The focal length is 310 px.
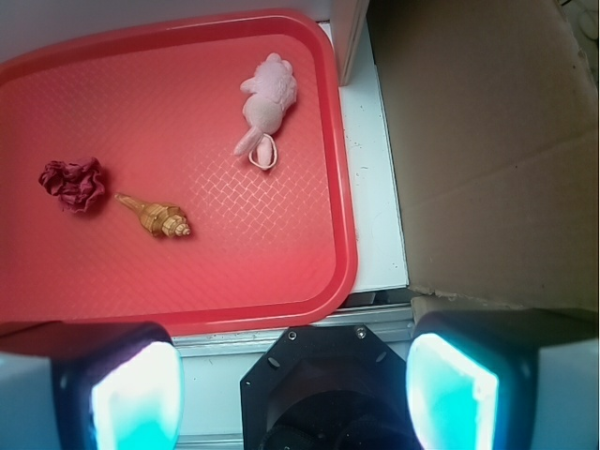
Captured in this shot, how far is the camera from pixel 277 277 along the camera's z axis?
0.30 m

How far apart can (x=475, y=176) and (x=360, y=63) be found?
20.0 cm

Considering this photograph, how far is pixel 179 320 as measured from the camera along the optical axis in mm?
287

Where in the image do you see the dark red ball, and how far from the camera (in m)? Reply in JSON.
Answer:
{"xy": [71, 182], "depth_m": 0.287}

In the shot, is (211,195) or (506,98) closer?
(506,98)

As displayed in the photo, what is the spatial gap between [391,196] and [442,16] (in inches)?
6.18

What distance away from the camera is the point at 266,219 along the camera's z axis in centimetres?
30.0

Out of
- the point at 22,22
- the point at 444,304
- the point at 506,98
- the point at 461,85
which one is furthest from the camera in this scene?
the point at 22,22

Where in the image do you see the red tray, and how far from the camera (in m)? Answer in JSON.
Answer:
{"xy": [342, 233], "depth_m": 0.288}

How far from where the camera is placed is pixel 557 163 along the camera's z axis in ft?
0.40

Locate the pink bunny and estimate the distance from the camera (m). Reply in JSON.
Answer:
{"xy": [267, 105], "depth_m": 0.276}

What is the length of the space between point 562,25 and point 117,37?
0.37m

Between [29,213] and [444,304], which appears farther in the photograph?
[29,213]

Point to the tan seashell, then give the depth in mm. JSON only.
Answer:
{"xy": [160, 217], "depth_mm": 279}

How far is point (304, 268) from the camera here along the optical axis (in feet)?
0.97

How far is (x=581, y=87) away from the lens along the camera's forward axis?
10.3 cm

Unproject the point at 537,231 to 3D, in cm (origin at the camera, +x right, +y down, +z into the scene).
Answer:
(11.8, 0.1, 13.7)

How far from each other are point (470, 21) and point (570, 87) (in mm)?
81

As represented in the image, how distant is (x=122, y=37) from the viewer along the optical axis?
30.2 cm

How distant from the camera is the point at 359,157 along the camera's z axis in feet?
1.01

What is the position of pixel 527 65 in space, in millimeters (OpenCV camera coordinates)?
(110, -74, 128)
